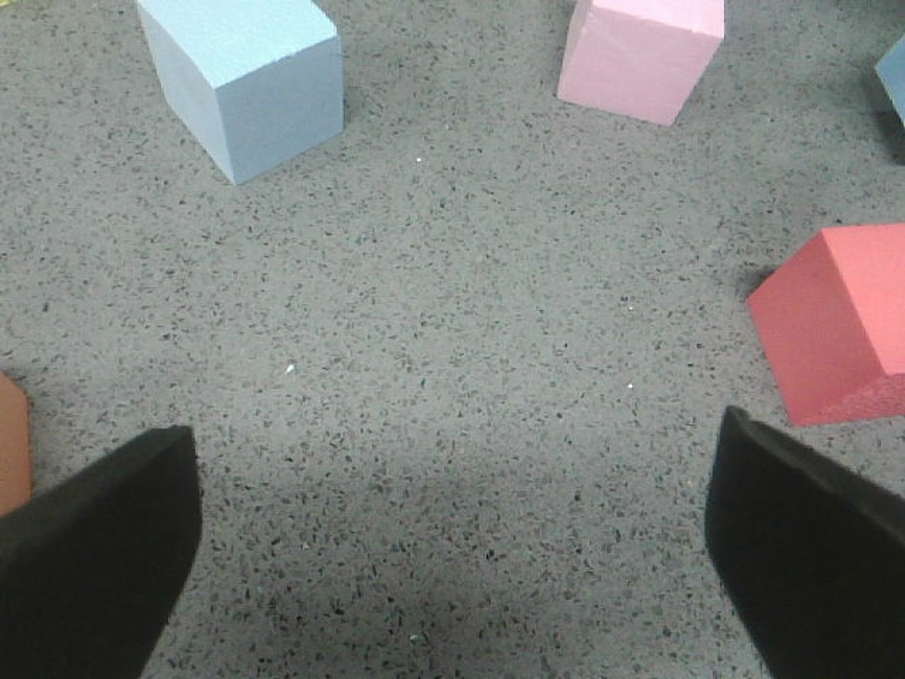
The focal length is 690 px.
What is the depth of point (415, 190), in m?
0.327
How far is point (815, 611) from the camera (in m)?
0.078
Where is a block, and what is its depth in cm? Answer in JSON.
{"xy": [249, 71], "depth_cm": 26.9}
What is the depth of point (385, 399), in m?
0.278
